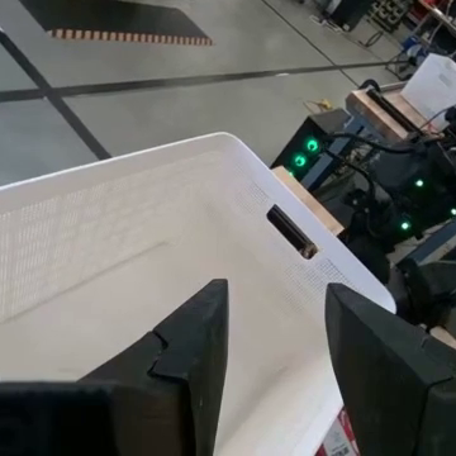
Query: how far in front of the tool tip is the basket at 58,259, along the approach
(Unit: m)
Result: Around 0.283 m.
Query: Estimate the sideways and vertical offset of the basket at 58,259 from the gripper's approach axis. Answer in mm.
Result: 201 mm left and 113 mm down.
